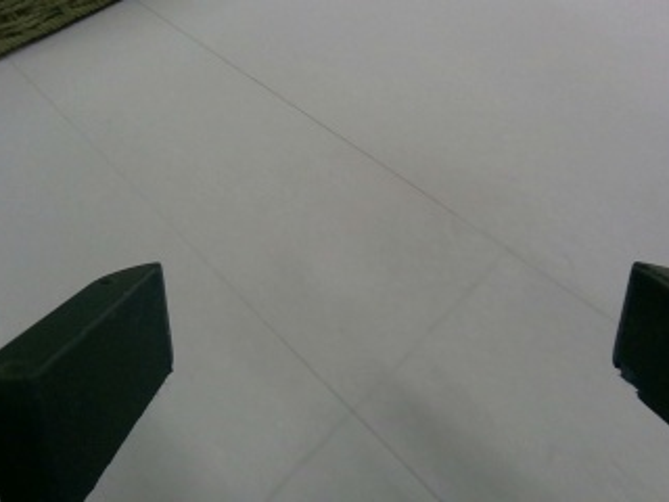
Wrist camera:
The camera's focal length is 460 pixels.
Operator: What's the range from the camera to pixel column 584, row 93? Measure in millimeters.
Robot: 237 mm
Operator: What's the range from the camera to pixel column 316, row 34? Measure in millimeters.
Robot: 288 mm
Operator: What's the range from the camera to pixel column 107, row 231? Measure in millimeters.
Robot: 214 mm
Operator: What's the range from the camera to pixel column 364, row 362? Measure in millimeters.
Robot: 169 mm
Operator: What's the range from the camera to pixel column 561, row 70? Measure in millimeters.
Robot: 249 mm
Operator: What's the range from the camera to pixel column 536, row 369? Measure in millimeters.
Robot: 163 mm
